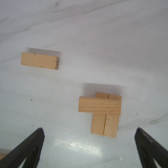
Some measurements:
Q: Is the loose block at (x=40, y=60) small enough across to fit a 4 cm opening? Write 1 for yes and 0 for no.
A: 1
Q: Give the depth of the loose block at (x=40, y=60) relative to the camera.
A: That's 19.1 cm.
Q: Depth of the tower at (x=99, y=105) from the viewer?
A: The camera is 16.7 cm from the tower at (x=99, y=105).
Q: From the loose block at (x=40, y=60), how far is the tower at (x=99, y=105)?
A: roughly 14.4 cm
